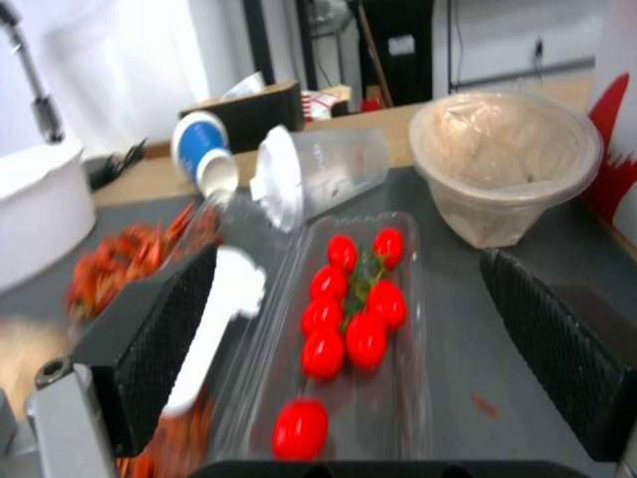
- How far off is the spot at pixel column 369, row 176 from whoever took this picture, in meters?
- roughly 0.397 m
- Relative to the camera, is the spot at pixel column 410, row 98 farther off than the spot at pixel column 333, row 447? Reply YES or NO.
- YES
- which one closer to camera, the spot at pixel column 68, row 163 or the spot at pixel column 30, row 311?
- the spot at pixel column 30, row 311
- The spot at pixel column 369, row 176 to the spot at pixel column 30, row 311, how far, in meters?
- roughly 0.424 m
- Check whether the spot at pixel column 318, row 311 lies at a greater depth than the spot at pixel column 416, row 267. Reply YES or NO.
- NO
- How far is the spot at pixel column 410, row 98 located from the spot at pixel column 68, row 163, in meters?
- roughly 2.521 m
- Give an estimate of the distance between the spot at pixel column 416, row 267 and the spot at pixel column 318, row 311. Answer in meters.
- roughly 0.104 m
